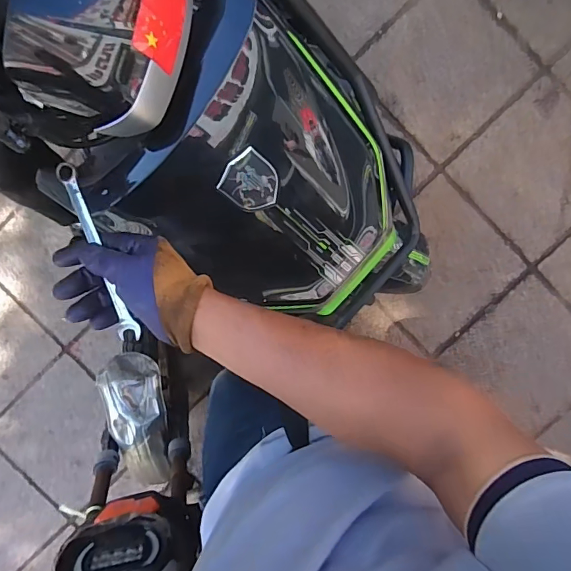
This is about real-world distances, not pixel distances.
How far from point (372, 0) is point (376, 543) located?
140.7 cm

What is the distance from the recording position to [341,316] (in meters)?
0.827

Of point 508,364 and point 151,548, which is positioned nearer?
point 151,548

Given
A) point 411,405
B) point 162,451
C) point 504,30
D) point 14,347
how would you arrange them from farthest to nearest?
point 14,347
point 504,30
point 162,451
point 411,405

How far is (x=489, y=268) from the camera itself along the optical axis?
4.386 feet

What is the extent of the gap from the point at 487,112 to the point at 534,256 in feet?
1.499

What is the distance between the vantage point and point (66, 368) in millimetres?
1431

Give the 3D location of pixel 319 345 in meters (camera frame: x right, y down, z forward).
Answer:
(0.027, 0.047, 0.349)

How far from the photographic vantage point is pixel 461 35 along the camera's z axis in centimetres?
128.1

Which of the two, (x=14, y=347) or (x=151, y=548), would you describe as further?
(x=14, y=347)

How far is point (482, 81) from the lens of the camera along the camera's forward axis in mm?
1296

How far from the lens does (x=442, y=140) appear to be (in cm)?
131.8

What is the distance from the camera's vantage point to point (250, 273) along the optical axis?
2.491 feet

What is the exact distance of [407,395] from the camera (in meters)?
0.318

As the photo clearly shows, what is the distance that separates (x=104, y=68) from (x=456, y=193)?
111.6cm

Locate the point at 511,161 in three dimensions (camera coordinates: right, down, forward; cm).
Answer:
(66.5, -36.6, 129.2)

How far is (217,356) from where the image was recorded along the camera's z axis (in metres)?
0.385

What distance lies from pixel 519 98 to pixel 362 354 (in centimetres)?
131.4

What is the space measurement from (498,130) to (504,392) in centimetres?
80.6

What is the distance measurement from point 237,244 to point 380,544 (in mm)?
521

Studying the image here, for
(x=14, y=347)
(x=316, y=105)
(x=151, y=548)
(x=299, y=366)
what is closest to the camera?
(x=299, y=366)

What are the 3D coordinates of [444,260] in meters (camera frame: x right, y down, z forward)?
(0.487, -0.078, 1.346)
